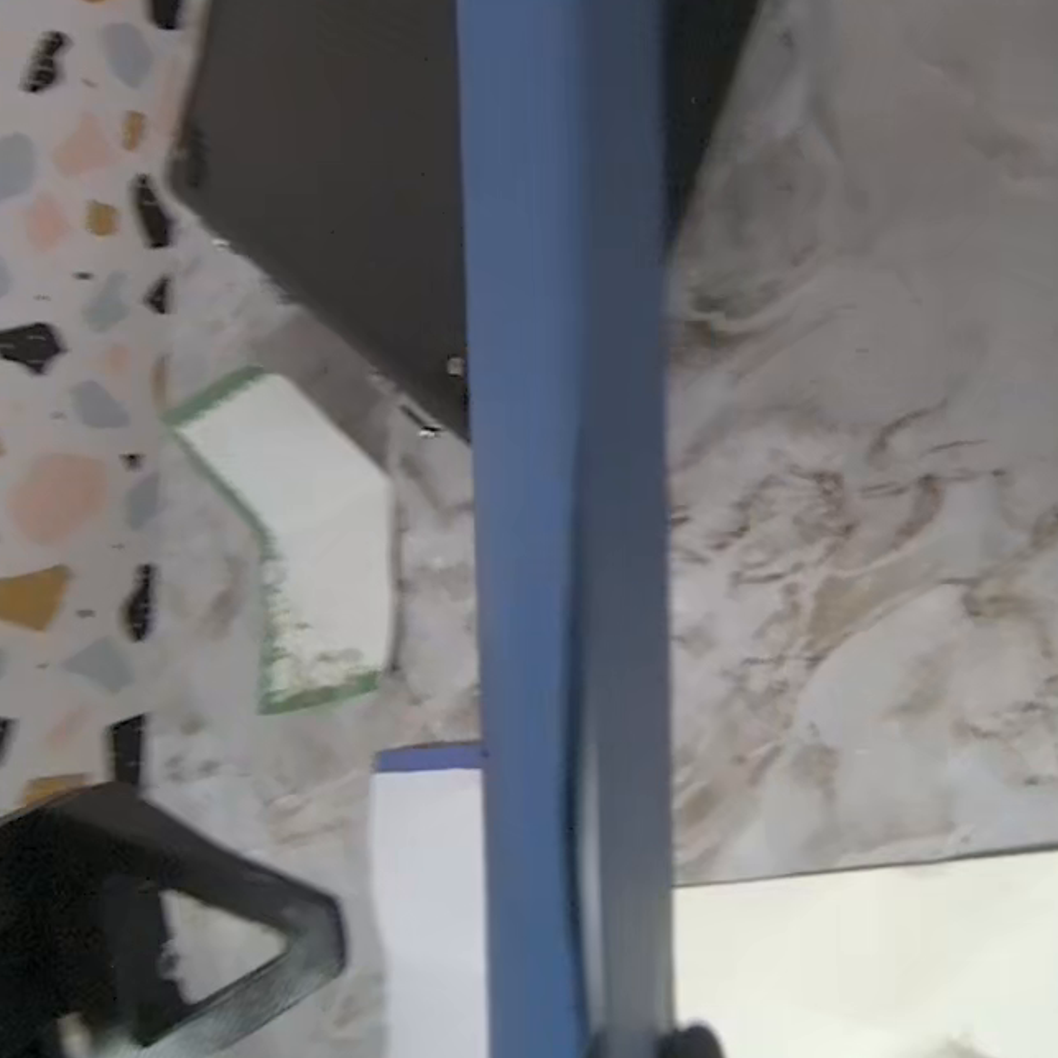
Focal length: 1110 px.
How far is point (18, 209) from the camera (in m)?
0.705
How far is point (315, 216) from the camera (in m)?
0.463
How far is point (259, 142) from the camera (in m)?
0.499
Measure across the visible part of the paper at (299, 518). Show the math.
Actual size: about 15.2 cm
Edges: (251, 368), (356, 692)
Size in pixels = sqrt((356 - 251)^2 + (692 - 368)^2) = 341 px
